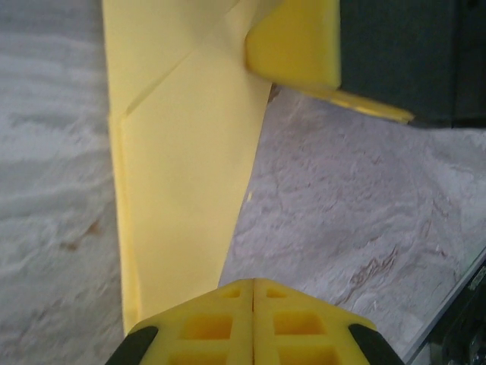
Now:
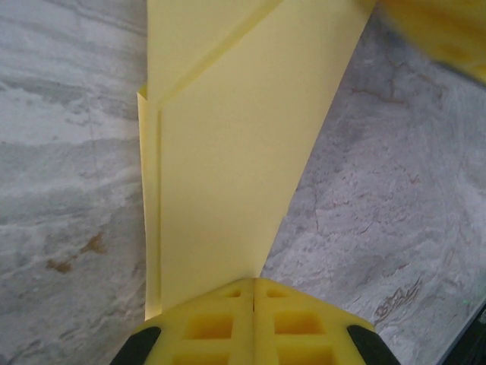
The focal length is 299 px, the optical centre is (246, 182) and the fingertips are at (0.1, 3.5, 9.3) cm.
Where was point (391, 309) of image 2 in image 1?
[367, 278]
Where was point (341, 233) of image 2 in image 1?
[306, 212]
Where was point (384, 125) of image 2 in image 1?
[338, 116]
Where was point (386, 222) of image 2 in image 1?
[351, 200]
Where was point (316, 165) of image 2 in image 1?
[274, 155]
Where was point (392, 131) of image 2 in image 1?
[347, 120]
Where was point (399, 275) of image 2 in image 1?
[372, 247]
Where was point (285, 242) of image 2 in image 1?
[252, 221]
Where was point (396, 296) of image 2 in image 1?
[371, 266]
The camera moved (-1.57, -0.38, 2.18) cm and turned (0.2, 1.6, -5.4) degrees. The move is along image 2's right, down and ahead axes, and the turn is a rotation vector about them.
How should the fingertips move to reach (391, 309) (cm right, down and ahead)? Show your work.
Match in image 1: (367, 278)
Lens distortion: small
Without the rotation = (367, 278) rotated by (-0.2, -1.6, 5.4) degrees = (348, 289)
Disparity in x = 348 - 391 = -43 px
Pixels from centre = 348 - 246 = 102 px
Depth = (focal length × move right - pixels from centre × move ahead) / disparity = (299 × (-1.57) - 102 × 2.18) / (-43) = (-469.43 - 222.36) / (-43) = -691.79 / (-43) = 16.1 cm
Right of the camera = (x - centre x) × depth / focal length = (391 - 246) × 16.1 / 299 = 7.8 cm
Down from the camera = (y - centre y) × depth / focal length = (309 - 182) × 16.1 / 299 = 6.8 cm
Offset = (right, down, depth) - fingertips = (7.8, 6.8, 16.1) - (0.1, 3.5, 9.3) = (7.7, 3.3, 6.8) cm
Would the fingertips close on that exact spot? no
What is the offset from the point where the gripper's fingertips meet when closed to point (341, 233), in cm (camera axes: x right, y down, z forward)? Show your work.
Match in image 1: (306, 212)
Lens distortion: small
Without the rotation = (306, 212) rotated by (-0.2, -1.6, 5.4) degrees = (294, 218)
Disparity in x = 294 - 341 = -47 px
Pixels from centre = 294 - 246 = 48 px
Depth = (focal length × move right - pixels from centre × move ahead) / disparity = (299 × (-1.57) - 48 × 2.18) / (-47) = (-469.43 - 104.64) / (-47) = -574.07 / (-47) = 12.2 cm
Right of the camera = (x - centre x) × depth / focal length = (341 - 246) × 12.2 / 299 = 3.9 cm
Down from the camera = (y - centre y) × depth / focal length = (233 - 182) × 12.2 / 299 = 2.1 cm
Offset = (right, down, depth) - fingertips = (3.9, 2.1, 12.2) - (0.1, 3.5, 9.3) = (3.8, -1.4, 2.9) cm
Would the fingertips close on that exact spot? no
